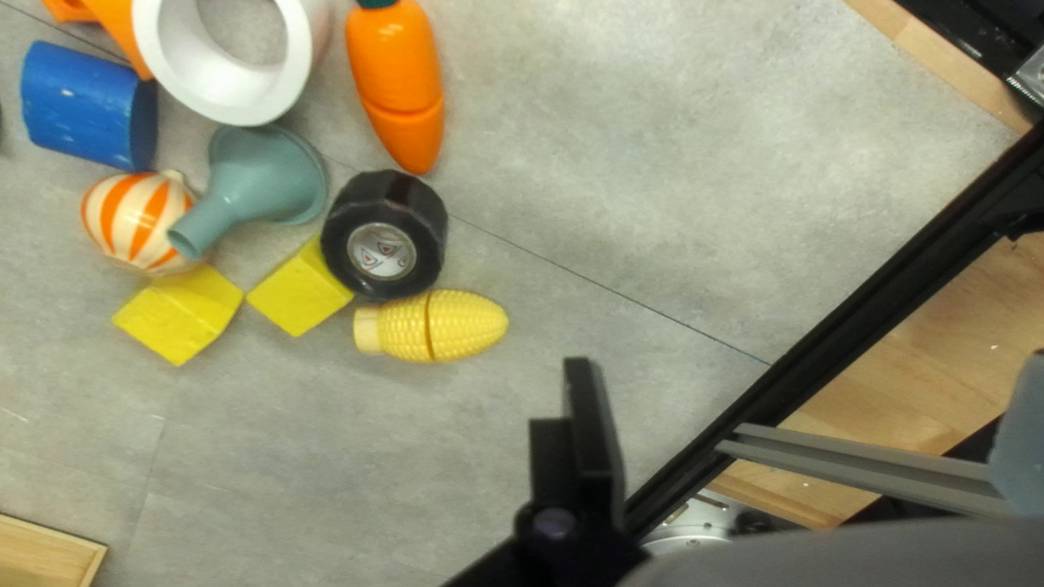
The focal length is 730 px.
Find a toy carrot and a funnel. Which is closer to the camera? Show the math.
Toy carrot: at (398, 88), depth ≈ 28.5 cm
Funnel: at (258, 183), depth ≈ 32.3 cm
Depths: 28.5 < 32.3
Answer: toy carrot
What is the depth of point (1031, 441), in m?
0.143
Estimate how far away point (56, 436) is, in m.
0.490
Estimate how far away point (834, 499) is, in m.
0.490
